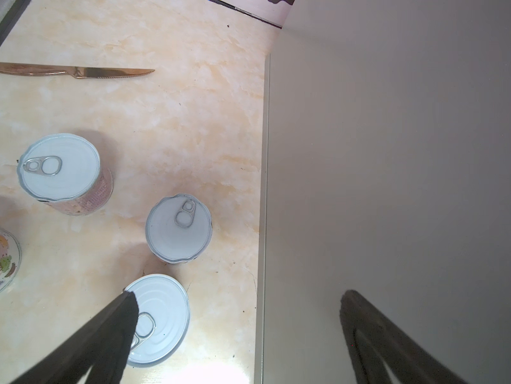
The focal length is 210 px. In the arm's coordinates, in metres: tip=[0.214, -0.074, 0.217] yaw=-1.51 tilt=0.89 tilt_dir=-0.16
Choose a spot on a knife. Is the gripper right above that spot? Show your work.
Knife: pixel (13, 68)
Going straight down, the gripper lands at: (192, 288)
Gap right in the picture ~ -0.271 m
Gap up in the picture ~ 0.270 m
Picture right, in the arm's axes = (cos(yaw), sin(yaw)) = (cos(-1.51), sin(-1.51)) = (0.061, -0.998)
Picture up, in the arm's axes = (-sin(yaw), cos(yaw)) = (0.998, 0.061)
Move = gap right * picture right + gap up * picture up = -0.271 * (0.061, -0.998) + 0.270 * (0.998, 0.061) = (0.253, 0.287) m
Target = tip + move = (0.214, -0.074) + (0.253, 0.287) = (0.467, 0.213) m
Length of the move = sqrt(0.253**2 + 0.287**2) = 0.383 m
Lined up (within 0.02 m)? 0.383 >= 0.02, so no
